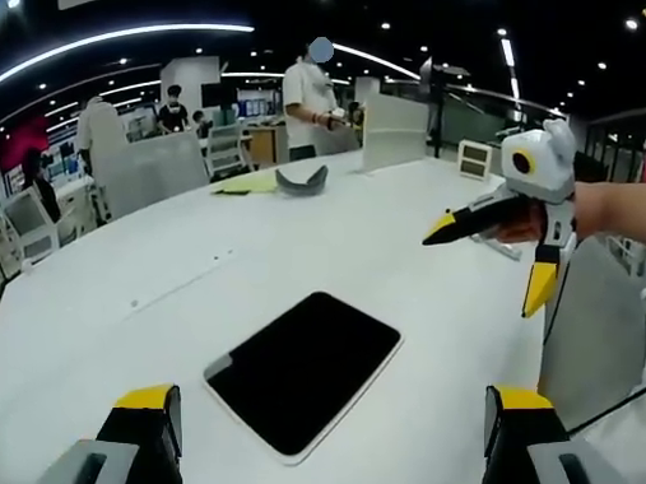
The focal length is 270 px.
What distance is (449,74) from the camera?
4.756m

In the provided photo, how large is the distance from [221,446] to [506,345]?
405 millimetres

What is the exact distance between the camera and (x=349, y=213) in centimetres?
73.9

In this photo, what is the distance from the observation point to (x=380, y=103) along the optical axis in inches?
42.76

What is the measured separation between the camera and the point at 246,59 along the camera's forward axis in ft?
17.134

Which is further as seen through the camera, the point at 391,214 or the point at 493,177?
the point at 493,177

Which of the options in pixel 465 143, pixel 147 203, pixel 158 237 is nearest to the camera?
pixel 158 237

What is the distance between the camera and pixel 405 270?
49.2 cm

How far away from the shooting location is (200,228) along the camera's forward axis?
2.176 ft

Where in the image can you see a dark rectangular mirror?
(302, 372)

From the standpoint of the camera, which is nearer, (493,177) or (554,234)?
(554,234)

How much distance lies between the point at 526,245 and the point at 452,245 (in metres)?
0.270

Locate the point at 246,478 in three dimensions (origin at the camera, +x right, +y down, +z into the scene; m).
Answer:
(-0.076, 0.223, 0.176)

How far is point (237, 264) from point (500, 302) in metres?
0.504

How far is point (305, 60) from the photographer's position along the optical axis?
60.35 inches

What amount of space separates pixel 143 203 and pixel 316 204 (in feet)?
2.252

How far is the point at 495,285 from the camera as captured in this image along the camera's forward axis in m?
0.444

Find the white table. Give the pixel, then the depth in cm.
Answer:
(158, 303), 39.9 cm

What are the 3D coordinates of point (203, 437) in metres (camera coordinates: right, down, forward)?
(-0.131, 0.204, 0.210)
